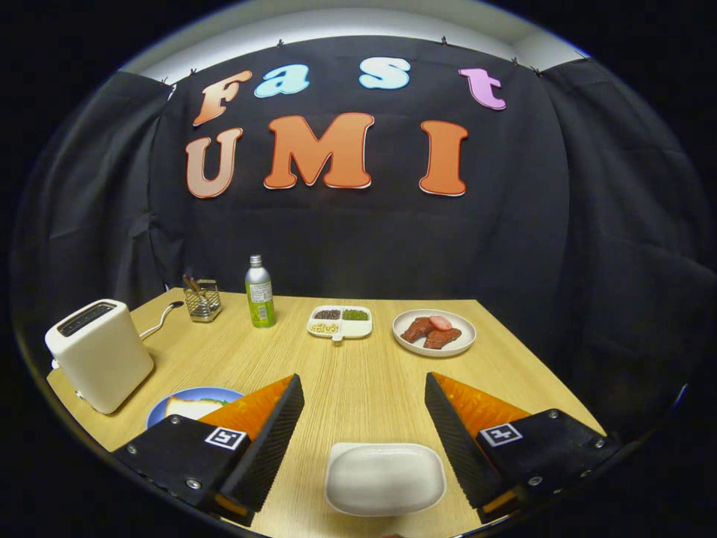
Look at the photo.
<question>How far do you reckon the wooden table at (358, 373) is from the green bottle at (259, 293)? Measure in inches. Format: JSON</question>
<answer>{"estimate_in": 12.6}</answer>
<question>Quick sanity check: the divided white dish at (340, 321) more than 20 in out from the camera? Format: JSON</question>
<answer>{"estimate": true}</answer>
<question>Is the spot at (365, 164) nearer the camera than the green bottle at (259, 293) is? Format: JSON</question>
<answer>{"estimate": false}</answer>
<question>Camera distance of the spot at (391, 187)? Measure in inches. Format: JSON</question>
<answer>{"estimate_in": 29.6}</answer>
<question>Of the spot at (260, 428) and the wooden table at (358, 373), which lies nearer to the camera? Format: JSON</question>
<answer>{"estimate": "spot at (260, 428)"}</answer>
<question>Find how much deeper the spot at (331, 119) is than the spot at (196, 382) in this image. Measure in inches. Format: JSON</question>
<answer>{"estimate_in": 13.5}</answer>
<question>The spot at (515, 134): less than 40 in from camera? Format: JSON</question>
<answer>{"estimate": true}</answer>
